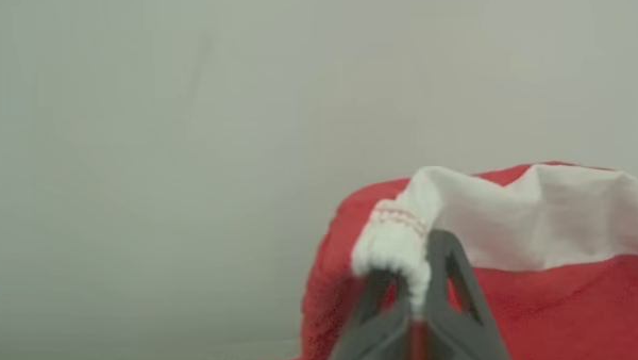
1. Depth reading at the point at x=93, y=54?
About 33.9 cm
2. i need the depth for the pale wall @ x=156, y=38
About 34.2 cm
3. Where along the depth axis is the point at x=113, y=195, counting from the camera?
About 37.9 cm
4. What depth would a depth sensor at the camera report for the point at x=257, y=65?
About 36.2 cm
5. How far back from the lens is the point at x=138, y=136?
About 36.5 cm
